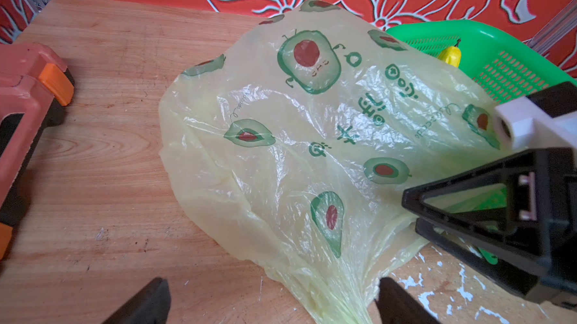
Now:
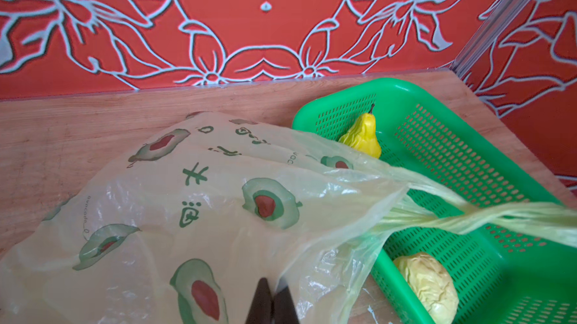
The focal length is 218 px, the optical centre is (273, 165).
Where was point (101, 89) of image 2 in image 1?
[186, 5]
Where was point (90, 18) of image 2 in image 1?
out of view
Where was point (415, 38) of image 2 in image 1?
[497, 3]
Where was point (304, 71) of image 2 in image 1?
[376, 22]
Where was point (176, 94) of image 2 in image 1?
[255, 20]
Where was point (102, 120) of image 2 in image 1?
[190, 27]
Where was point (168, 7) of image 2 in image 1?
out of view
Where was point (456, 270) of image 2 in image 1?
hidden
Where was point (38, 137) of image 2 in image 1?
[137, 31]
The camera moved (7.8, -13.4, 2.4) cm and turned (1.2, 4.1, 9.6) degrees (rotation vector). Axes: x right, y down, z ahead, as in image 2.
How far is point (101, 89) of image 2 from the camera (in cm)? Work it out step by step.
In image 1: (186, 5)
Lens distortion: small, but non-square pixels can throw off triangulation
Estimated depth ≈ 43.7 cm
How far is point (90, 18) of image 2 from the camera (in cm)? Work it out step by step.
In image 1: out of view, so can't triangulate
Estimated depth ≈ 34.7 cm
